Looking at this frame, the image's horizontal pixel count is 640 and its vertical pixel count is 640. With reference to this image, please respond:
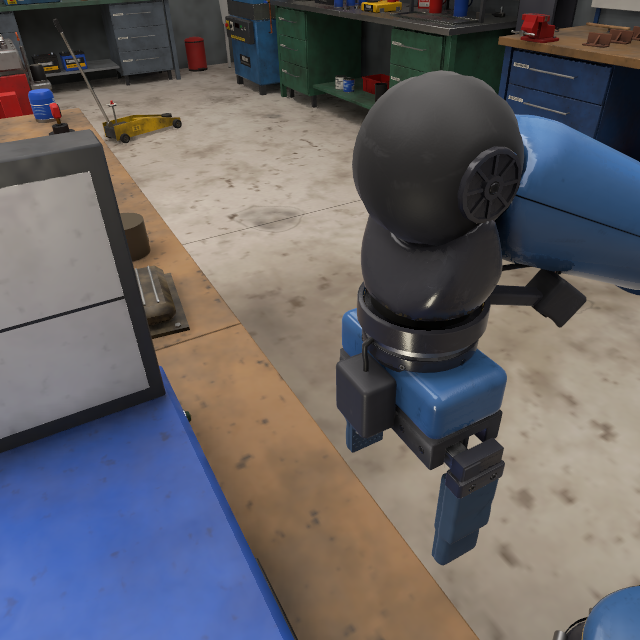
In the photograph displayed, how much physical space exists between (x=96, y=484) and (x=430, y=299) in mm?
384

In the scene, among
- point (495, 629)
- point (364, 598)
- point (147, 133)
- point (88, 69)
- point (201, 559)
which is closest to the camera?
point (201, 559)

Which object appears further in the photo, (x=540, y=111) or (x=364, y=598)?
(x=540, y=111)

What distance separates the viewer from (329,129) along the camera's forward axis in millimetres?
4817

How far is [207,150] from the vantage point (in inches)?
174.56

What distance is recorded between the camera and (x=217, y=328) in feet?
2.764

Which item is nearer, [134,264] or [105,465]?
[105,465]

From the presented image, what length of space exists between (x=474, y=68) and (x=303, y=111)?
6.664 feet

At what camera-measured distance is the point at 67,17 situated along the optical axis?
254.19 inches

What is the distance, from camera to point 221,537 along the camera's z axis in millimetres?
446

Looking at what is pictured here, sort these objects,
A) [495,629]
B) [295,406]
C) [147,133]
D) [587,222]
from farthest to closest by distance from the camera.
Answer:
[147,133] > [495,629] > [295,406] > [587,222]

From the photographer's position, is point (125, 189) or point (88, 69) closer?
point (125, 189)

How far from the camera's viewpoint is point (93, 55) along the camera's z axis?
6.772 metres

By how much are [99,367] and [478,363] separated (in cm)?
38.4

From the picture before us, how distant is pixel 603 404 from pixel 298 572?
5.778ft

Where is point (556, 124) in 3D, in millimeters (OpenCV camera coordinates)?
(113, -93, 261)

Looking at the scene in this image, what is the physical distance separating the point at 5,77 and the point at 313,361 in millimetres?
2357

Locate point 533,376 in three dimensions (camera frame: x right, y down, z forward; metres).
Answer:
(0.810, 0.214, 2.077)

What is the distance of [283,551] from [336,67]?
5.496m

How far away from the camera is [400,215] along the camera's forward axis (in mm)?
232

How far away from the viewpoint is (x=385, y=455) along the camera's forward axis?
178.3 centimetres

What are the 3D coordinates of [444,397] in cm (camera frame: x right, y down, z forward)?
(6.1, 3.8, 26.9)

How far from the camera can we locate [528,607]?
1370 mm
